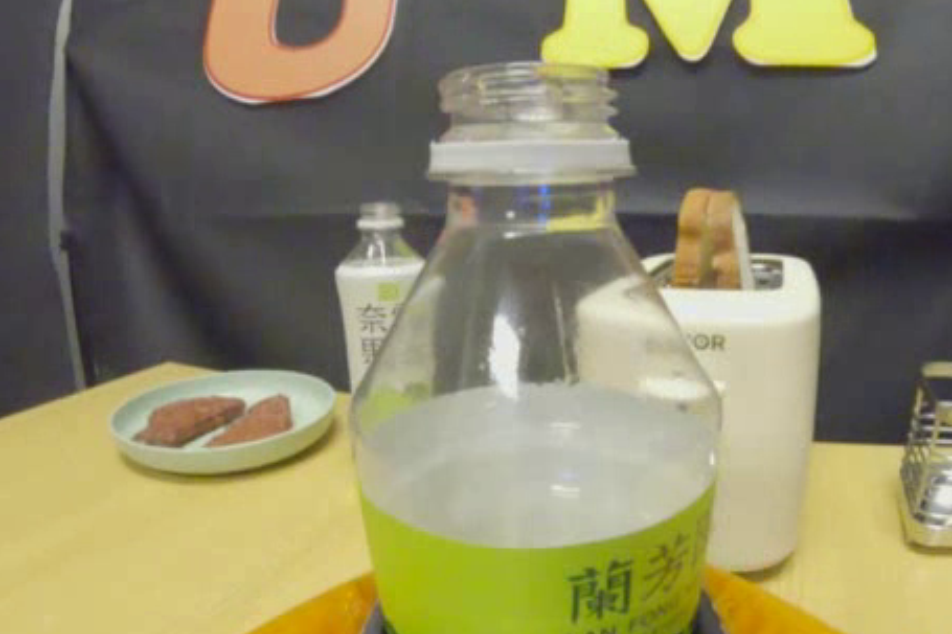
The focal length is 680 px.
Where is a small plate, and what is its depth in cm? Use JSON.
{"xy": [245, 383], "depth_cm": 63.2}
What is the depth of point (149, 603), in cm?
29.6
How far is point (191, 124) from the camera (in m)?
0.719
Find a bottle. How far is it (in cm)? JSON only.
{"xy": [534, 404], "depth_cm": 9.7}
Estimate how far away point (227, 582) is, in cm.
33.1
